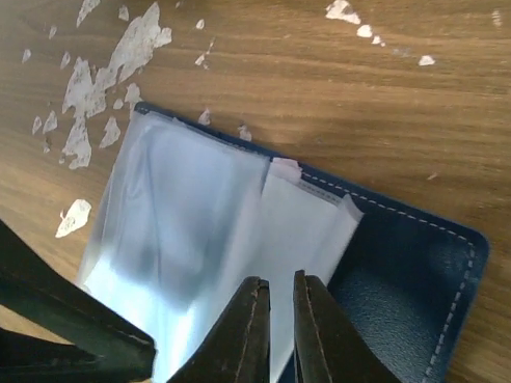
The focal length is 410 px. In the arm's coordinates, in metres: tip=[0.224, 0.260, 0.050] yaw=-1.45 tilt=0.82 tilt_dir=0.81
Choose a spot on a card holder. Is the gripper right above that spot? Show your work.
Card holder: at (403, 304)
Going straight down, the gripper lands at: (348, 279)
Offset right in the picture ≈ 0.017 m
Offset up in the picture ≈ -0.006 m
Picture right, in the arm's axes = (cos(yaw), sin(yaw)) = (cos(-1.45), sin(-1.45)) = (0.121, -0.993)
Picture up, in the arm's axes = (-sin(yaw), cos(yaw)) = (0.993, 0.121)
Move = offset right × picture right + offset up × picture up = 0.017 × (0.121, -0.993) + (-0.006) × (0.993, 0.121) = (-0.004, -0.018) m
Goal = tip + move = (0.224, 0.260) + (-0.004, -0.018) = (0.220, 0.242) m
Length of the move = √((-0.004)² + (-0.018)²) = 0.018 m
Lined up (within 0.02 m)? 0.018 < 0.02, so yes
